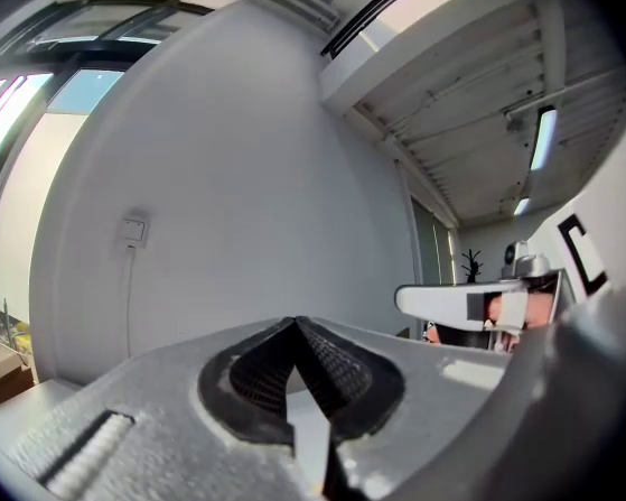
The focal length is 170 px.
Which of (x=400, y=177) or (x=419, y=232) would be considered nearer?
(x=400, y=177)

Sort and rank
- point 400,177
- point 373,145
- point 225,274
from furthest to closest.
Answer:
point 400,177 → point 373,145 → point 225,274

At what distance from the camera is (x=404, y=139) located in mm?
1649

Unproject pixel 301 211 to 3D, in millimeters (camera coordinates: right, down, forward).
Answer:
(-50, -178, 751)

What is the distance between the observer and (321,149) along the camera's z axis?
909 millimetres

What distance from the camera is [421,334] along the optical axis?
141.4cm

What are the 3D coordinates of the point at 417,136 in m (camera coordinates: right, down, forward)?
(1.244, -1.288, 1.570)

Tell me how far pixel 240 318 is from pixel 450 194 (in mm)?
4032

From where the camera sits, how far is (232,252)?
1.778ft

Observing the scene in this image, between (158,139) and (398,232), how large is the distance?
1.639 m

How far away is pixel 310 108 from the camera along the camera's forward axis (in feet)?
3.015

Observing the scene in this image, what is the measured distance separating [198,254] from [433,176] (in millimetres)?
3245

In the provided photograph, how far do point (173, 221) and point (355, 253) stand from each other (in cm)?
86.6

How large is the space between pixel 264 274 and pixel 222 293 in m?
0.166

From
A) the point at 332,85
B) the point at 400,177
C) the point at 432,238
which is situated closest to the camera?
the point at 332,85

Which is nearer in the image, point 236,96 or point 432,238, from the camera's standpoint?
point 236,96

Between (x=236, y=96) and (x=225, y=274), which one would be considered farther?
(x=236, y=96)

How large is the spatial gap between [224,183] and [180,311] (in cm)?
46.6

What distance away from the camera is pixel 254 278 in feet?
1.901

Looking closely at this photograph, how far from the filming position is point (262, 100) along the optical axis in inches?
26.97

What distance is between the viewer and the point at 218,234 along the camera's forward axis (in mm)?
520

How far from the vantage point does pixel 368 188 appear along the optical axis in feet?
3.839

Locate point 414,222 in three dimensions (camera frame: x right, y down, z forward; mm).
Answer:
(1066, -275, 1632)
